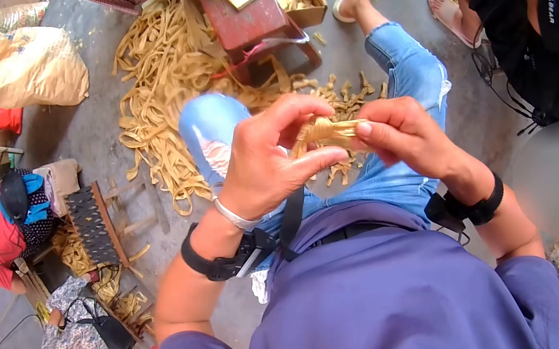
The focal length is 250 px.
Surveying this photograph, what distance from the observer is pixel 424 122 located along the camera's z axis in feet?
0.620

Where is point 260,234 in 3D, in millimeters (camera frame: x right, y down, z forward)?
(-23, 71, 288)

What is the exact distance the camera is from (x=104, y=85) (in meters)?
0.904

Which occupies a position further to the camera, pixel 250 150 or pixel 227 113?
pixel 227 113

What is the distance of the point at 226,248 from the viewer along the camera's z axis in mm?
230

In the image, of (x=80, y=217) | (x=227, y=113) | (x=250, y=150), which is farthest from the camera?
(x=80, y=217)

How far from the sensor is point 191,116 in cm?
36.4

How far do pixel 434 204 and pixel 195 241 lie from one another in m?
0.287

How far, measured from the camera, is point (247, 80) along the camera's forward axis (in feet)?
2.239

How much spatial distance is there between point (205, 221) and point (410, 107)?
0.726 feet

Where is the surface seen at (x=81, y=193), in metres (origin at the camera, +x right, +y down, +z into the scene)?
(-0.712, 0.052, 0.675)

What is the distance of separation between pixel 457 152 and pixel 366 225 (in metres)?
0.188

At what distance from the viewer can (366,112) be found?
218 millimetres

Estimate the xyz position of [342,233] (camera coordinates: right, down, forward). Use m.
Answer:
(0.095, 0.087, 0.352)

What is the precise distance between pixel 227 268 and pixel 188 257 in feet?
0.143

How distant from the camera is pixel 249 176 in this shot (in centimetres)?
19.7

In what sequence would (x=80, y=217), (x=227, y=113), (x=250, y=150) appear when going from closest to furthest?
(x=250, y=150), (x=227, y=113), (x=80, y=217)

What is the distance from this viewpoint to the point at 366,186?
44.2 cm

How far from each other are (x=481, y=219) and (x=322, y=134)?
0.213 m

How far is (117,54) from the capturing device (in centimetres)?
84.2

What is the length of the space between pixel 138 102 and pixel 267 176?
911mm
